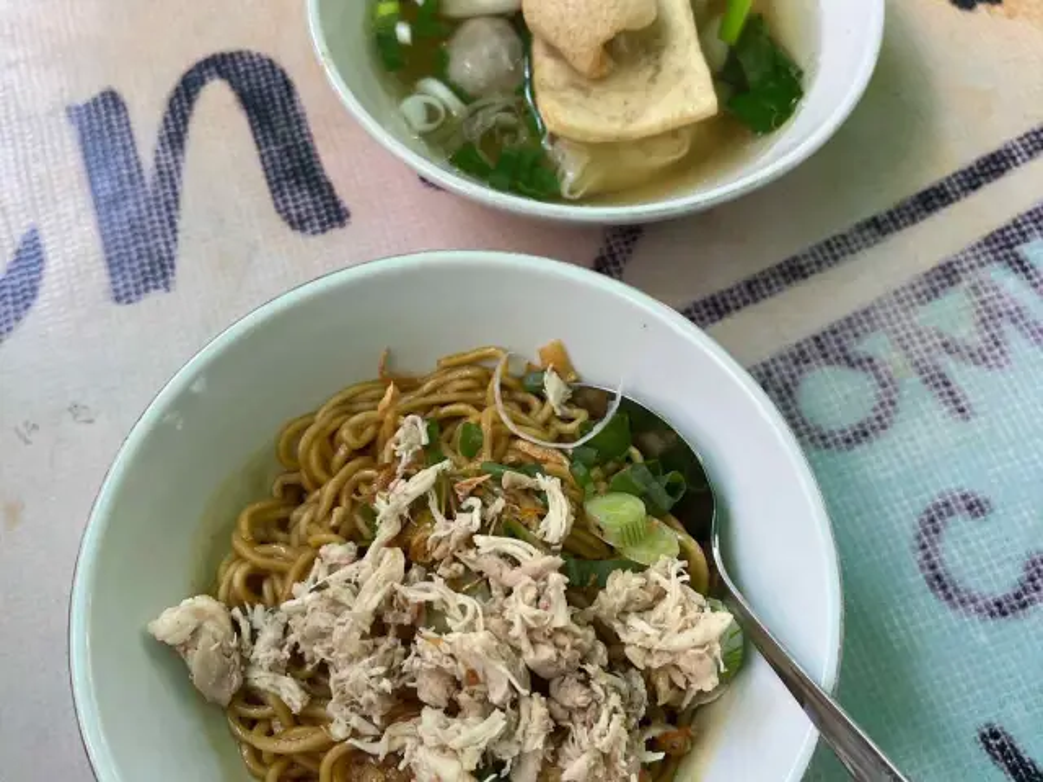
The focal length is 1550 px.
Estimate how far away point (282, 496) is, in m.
0.346
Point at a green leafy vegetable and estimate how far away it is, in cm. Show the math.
Position in the image: (761, 80)
Endpoints: (752, 17), (770, 131)
Apparent span = sqrt((770 - 752)^2 + (131 - 17)^2) = 115 px
True span: about 3.0 cm
Distance = focal length * true span / apparent span = 1550 * 3.0 / 115 = 40.4 cm
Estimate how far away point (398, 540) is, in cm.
32.5
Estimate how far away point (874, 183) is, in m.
0.393
